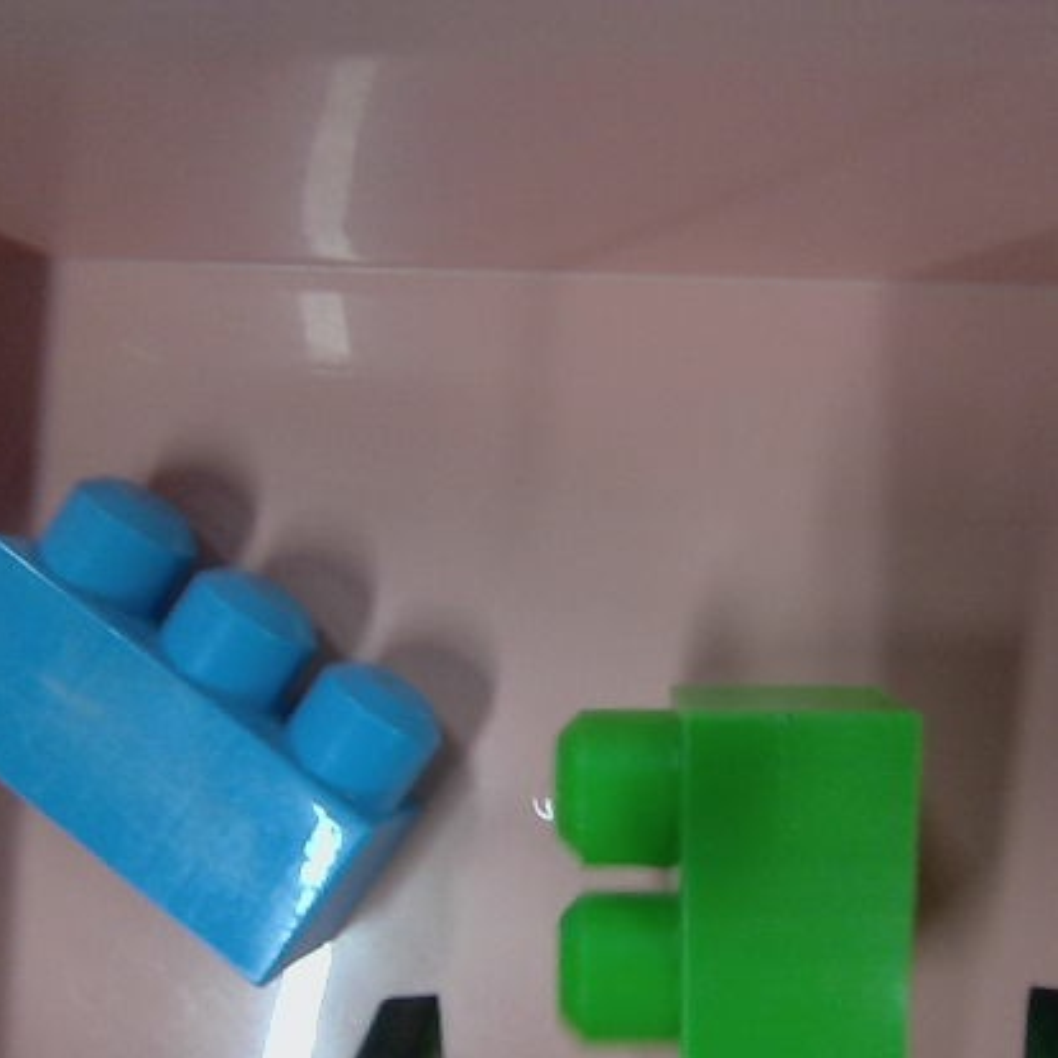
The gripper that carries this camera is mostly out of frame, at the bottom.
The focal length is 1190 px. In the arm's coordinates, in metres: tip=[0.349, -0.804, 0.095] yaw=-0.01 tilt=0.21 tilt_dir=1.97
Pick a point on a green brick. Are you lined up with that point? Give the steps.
Green brick: pixel (776, 791)
Spot straight below the gripper: (733, 987)
Error right in the image: about 0.008 m
Error up in the image: about 0.031 m
Image right, in the arm's axes = (cos(yaw), sin(yaw)) = (cos(-0.01), sin(-0.01)) = (1.000, -0.010)
Image up, in the arm's axes = (-sin(yaw), cos(yaw)) = (0.010, 1.000)
Move = error right * image right + error up * image up = 0.008 * (1.000, -0.010) + 0.031 * (0.010, 1.000) = (0.008, 0.031) m
Target = tip + move = (0.349, -0.804) + (0.008, 0.031) = (0.357, -0.773) m
Distance to move = sqrt(0.008^2 + 0.031^2) = 0.032 m
Lined up (within 0.02 m)? 0.032 >= 0.02, so no
